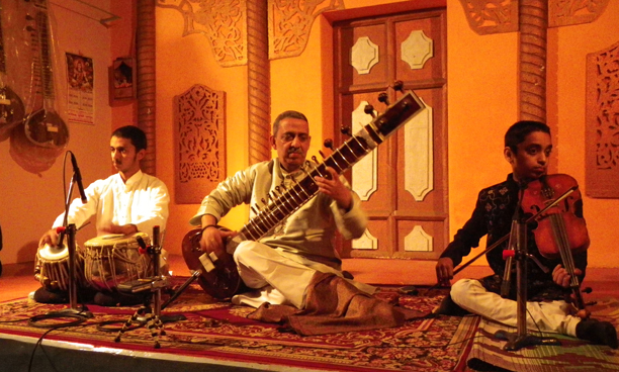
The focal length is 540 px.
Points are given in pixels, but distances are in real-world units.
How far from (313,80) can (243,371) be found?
3683mm

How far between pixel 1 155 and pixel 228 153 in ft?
6.67

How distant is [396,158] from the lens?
17.0 ft

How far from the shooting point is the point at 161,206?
340 cm

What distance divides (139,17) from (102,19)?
1.26 ft

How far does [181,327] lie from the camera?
2498 mm

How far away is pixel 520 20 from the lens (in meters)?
4.42

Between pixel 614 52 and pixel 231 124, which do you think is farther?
pixel 231 124

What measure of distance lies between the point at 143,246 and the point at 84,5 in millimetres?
4319

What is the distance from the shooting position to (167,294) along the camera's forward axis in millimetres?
3359

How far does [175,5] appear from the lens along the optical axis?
5801mm

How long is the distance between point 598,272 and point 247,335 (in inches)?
117

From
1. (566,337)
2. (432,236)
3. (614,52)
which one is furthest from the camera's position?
(432,236)

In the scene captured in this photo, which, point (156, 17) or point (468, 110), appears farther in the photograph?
point (156, 17)

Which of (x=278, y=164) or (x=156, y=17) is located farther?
(x=156, y=17)

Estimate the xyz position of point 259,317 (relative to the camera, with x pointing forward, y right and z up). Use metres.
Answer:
(2.63, -0.24, -0.64)

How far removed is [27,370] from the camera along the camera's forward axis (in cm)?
224

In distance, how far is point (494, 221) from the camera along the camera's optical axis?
263 centimetres

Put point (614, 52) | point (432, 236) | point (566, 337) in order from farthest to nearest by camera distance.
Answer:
point (432, 236) → point (614, 52) → point (566, 337)

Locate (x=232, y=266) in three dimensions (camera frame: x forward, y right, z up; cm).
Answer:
(301, -43, -44)

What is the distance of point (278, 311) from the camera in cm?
264

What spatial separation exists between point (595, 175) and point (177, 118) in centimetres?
401

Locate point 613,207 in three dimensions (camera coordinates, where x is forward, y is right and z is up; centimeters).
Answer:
(421, 235, -17)
